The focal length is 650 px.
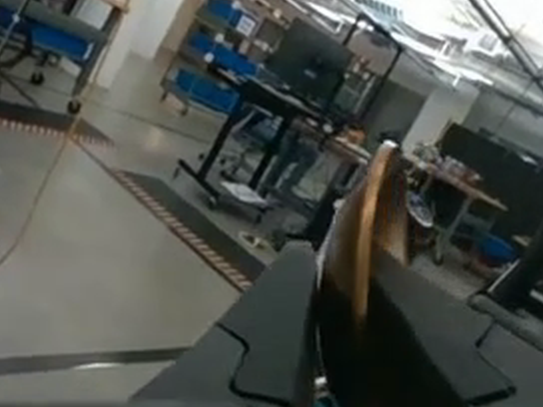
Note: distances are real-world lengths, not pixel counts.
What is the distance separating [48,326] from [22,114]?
2.44 meters

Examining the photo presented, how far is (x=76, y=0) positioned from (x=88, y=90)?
94.2cm

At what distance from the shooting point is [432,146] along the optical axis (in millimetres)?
5596

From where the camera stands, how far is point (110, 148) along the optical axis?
4.68 m

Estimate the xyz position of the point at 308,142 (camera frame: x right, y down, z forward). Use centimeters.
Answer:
(28.5, -47.7, 500.0)

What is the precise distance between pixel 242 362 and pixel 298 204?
16.428ft

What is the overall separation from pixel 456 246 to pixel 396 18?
2061 mm

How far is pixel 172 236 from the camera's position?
12.387 ft

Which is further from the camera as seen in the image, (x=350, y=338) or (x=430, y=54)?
(x=430, y=54)

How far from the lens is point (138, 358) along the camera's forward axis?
2.43m

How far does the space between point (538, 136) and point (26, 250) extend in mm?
4346

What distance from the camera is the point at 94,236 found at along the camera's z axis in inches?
125.99

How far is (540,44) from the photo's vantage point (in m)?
5.30

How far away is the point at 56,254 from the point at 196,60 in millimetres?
3400

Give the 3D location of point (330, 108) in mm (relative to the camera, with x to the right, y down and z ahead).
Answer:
(428, -695, 4683)

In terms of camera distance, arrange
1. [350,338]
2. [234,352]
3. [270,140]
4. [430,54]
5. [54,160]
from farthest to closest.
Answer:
[430,54] → [270,140] → [54,160] → [350,338] → [234,352]

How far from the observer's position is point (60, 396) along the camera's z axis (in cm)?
198.9

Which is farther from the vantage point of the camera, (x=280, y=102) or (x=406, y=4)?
(x=406, y=4)

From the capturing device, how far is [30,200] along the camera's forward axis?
319.9cm

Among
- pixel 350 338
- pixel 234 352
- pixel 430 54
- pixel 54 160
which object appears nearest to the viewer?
pixel 234 352

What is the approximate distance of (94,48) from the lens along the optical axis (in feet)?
16.13

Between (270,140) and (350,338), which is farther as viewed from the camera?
(270,140)

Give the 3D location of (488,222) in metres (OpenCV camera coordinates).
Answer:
(1.812, 0.153, 5.417)
